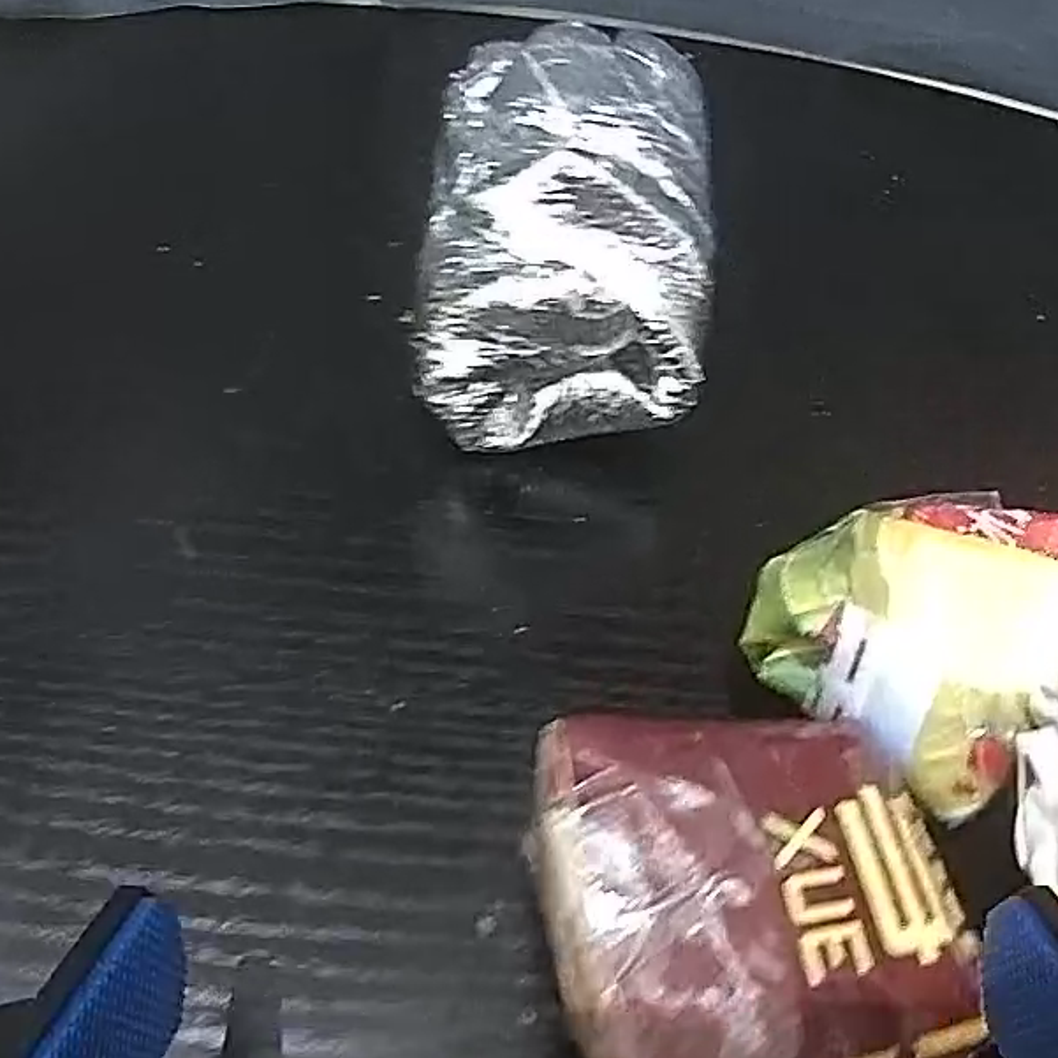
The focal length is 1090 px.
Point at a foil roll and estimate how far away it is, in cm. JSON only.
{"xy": [562, 312], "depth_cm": 17.0}
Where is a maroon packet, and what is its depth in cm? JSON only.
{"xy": [757, 925], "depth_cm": 12.1}
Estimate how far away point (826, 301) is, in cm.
23.7
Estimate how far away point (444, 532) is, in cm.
18.4
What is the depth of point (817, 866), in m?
0.13
